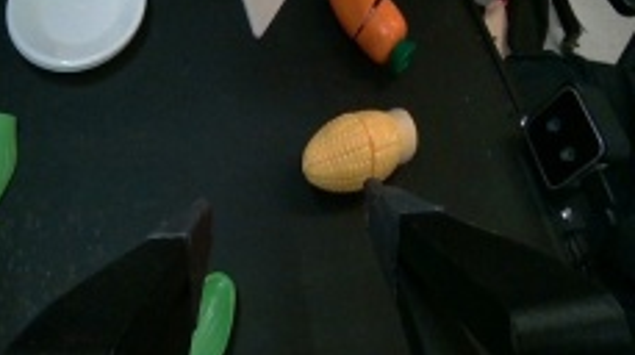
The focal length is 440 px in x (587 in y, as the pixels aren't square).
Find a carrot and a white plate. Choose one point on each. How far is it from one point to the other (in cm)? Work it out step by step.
Carrot: at (370, 18), depth ≈ 33.5 cm
White plate: at (76, 4), depth ≈ 33.9 cm
Difference in the image plane ≈ 22.9 cm
Depth difference = 33.9 - 33.5 = 0.4 cm
Distance = sqrt(difference in the image plane^2 + depth difference^2) = sqrt(22.9^2 + 0.4^2) = 22.9 cm
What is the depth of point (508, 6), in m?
1.40
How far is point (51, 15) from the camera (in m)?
0.33
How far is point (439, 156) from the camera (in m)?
0.33
